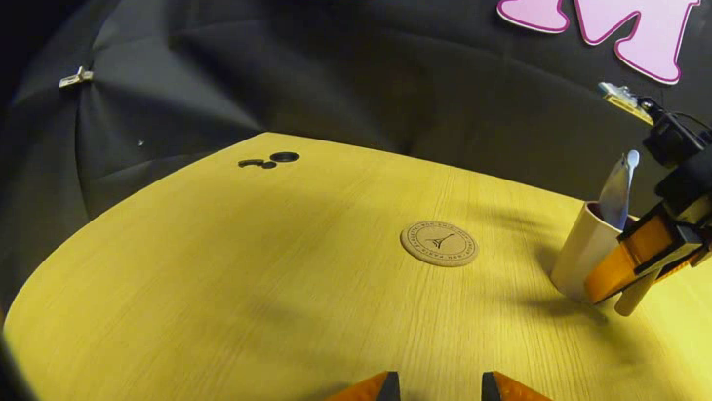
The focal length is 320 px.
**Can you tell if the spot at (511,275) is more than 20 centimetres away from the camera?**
Yes.

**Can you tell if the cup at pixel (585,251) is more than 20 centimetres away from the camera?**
Yes.

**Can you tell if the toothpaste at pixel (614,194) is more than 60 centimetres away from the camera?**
No.

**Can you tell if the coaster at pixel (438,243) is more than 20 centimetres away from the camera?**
Yes.

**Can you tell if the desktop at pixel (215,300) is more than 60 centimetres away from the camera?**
No.

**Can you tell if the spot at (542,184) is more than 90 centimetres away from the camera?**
No.

